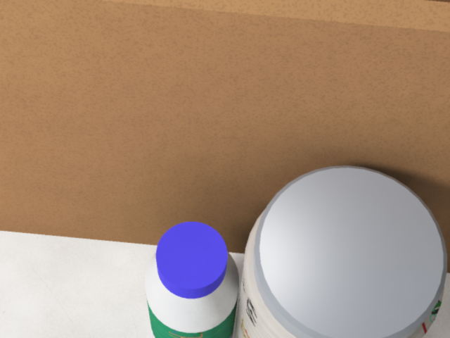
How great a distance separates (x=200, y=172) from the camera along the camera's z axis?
1.364 feet

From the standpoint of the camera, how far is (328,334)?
1.155 feet

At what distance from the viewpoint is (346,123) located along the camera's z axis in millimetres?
364

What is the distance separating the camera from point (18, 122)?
1.275ft

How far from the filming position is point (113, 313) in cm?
48.6

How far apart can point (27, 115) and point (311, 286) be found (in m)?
0.135

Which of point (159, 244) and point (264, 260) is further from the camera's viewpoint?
point (159, 244)

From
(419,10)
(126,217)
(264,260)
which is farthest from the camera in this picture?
(126,217)

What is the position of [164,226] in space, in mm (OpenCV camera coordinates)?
(-31, 29, 478)

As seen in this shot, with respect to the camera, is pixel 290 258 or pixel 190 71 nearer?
pixel 190 71

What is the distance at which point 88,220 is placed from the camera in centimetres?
48.0

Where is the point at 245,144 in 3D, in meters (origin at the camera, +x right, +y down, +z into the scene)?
(0.008, -0.010, 0.388)

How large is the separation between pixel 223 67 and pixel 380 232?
3.72 inches

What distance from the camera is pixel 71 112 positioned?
0.376 m

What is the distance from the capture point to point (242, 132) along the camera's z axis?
0.378 metres

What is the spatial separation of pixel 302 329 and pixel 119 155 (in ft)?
0.376
